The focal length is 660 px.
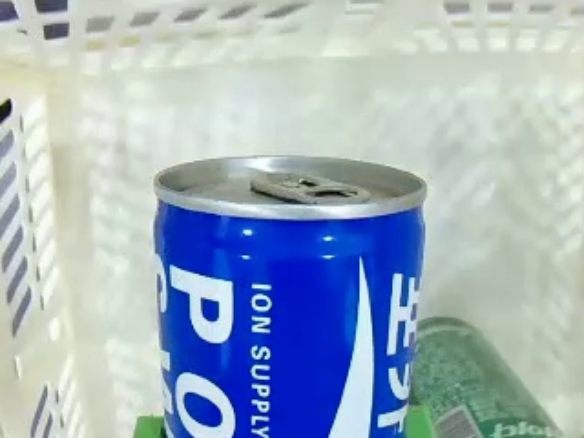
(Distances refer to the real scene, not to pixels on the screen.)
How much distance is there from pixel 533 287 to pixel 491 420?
11.6cm

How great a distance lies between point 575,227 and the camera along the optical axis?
10.80 inches

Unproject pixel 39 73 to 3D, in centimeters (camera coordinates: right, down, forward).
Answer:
(-9.6, -5.7, 23.8)

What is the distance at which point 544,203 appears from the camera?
0.893 ft

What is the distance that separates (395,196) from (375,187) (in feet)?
0.035

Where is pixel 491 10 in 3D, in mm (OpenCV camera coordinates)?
(54, -57, 168)

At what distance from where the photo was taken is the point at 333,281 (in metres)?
0.104

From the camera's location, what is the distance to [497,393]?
0.635 ft

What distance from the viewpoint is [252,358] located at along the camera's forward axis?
107 millimetres

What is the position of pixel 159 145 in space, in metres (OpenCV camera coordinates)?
(-0.054, -0.031, 0.266)

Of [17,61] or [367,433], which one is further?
[17,61]

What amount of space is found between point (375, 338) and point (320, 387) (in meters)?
0.012

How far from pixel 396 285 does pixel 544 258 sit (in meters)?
0.190

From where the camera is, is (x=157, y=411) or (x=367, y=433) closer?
(x=367, y=433)

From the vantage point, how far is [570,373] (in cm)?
28.6

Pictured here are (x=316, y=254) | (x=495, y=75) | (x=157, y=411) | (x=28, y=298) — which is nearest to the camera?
(x=316, y=254)

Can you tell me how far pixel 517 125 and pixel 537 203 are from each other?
35 millimetres

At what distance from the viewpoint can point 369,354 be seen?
0.360ft

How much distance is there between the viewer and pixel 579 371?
28.6 centimetres

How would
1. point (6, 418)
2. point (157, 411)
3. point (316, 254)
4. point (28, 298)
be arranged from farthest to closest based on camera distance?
point (157, 411), point (28, 298), point (6, 418), point (316, 254)

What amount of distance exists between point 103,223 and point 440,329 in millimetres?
146

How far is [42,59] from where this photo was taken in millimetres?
207

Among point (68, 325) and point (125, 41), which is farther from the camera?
point (68, 325)
